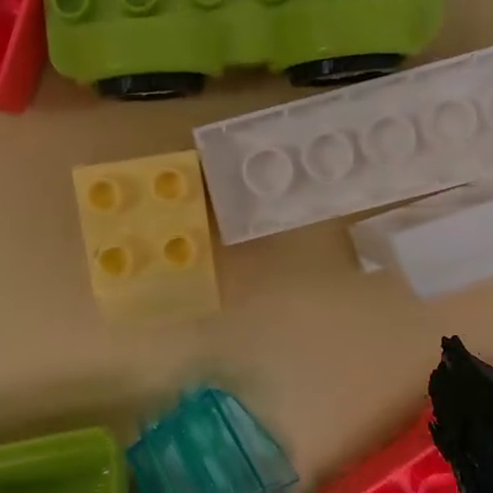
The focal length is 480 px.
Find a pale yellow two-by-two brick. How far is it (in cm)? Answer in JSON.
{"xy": [148, 233], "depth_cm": 12.0}
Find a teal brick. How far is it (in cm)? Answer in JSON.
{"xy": [215, 444], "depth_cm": 14.0}
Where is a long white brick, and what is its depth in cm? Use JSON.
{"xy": [378, 134], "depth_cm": 12.6}
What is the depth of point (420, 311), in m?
0.14
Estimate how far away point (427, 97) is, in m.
0.12
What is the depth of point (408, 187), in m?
0.13
